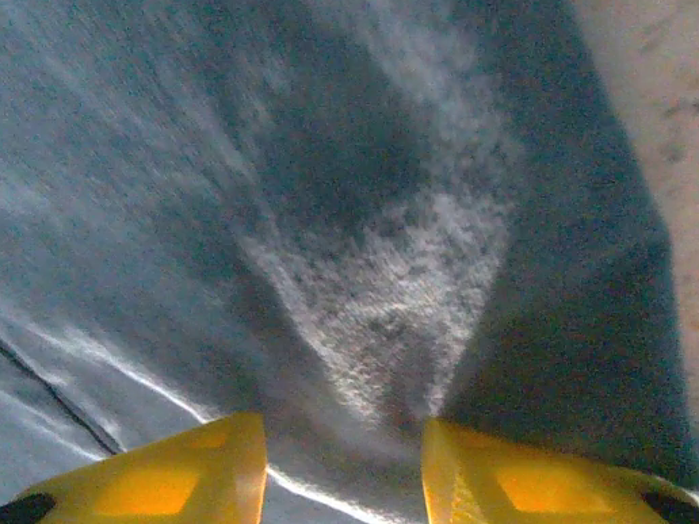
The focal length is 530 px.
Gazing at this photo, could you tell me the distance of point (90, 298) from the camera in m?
0.10

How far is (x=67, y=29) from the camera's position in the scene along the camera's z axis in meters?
0.07

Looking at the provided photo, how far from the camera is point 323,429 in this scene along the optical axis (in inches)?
4.18

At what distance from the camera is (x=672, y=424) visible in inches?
3.15

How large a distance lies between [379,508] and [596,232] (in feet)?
0.27

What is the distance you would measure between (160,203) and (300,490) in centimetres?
7.5

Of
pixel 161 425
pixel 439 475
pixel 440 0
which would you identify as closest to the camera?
pixel 440 0

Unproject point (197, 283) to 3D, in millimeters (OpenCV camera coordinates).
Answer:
(-27, 4, 93)

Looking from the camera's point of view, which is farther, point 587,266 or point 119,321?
point 119,321

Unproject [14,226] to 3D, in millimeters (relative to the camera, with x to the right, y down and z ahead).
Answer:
(-64, -7, 98)

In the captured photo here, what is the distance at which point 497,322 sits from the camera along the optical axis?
0.08 m

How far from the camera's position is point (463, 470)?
70mm

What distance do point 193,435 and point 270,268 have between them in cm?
2.8

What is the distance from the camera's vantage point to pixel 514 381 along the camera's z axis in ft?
0.27

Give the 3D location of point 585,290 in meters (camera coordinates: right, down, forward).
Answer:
(0.031, 0.004, 0.069)

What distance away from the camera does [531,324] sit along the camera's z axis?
7.5cm

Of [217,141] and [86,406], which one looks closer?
[217,141]

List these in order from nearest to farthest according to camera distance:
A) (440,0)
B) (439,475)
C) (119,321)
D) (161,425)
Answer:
1. (440,0)
2. (439,475)
3. (119,321)
4. (161,425)

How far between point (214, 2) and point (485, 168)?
0.124ft

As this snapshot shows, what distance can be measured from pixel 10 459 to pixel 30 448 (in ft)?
0.06

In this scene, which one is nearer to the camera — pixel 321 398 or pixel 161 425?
pixel 321 398

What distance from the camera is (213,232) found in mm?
84
